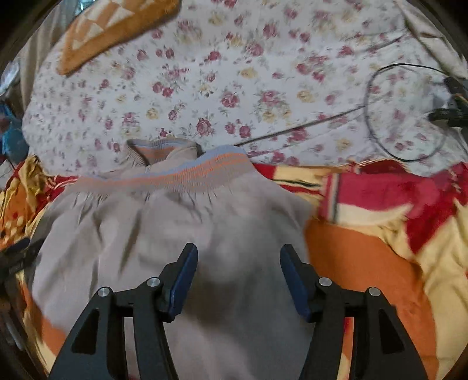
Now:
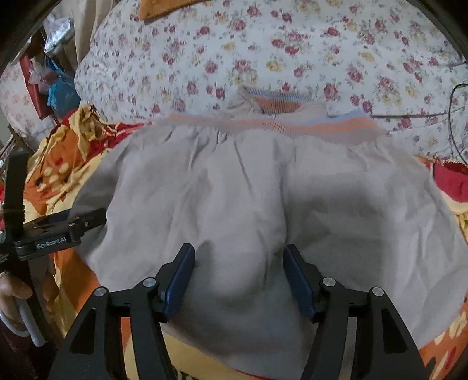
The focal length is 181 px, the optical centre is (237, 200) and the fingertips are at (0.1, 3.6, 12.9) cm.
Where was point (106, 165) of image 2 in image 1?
[41, 228]
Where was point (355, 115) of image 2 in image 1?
[217, 153]
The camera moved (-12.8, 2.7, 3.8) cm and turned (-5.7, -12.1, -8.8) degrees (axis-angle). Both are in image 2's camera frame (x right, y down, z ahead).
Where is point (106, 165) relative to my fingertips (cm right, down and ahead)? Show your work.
Same point in image 1: (41, 228)
Lens distortion: too large to triangulate
Depth ≈ 19.6 cm
Right of the camera ≈ -17.9 cm
Down from the camera ≈ -4.8 cm
Offset = (right, down, depth) - fingertips = (-17.9, -4.8, 19.6) - (0.1, 3.6, 12.9) = (-18.0, -8.4, 6.7) cm
Between the fingers? no
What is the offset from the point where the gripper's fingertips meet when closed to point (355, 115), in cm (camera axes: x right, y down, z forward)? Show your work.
Same point in image 1: (217, 153)
Lens distortion: too large to triangulate
Depth ≈ 18.5 cm
Right of the camera ≈ 15.9 cm
Down from the camera ≈ -11.4 cm
Offset = (right, down, depth) - fingertips = (15.9, -11.4, 18.5) - (0.1, 3.6, 12.9) = (15.8, -15.0, 5.6) cm
Between the fingers? no
